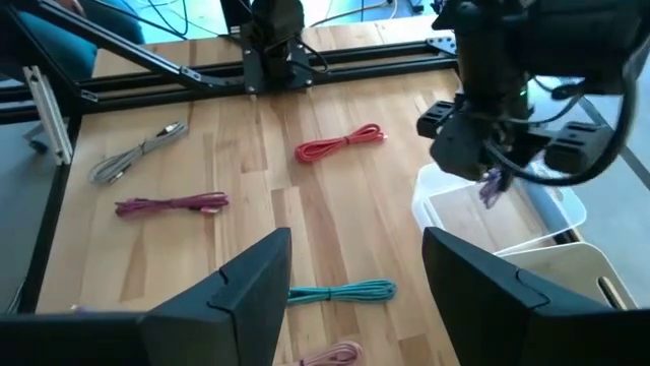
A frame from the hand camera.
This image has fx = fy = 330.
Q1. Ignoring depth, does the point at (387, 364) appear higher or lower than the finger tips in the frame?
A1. lower

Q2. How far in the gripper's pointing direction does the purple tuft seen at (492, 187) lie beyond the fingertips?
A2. roughly 27.7 centimeters

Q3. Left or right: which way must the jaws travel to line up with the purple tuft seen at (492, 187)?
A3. right

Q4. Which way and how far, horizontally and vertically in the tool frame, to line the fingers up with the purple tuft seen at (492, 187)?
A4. right: 18.5 centimeters; down: 8.9 centimeters

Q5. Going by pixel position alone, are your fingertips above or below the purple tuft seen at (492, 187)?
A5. below

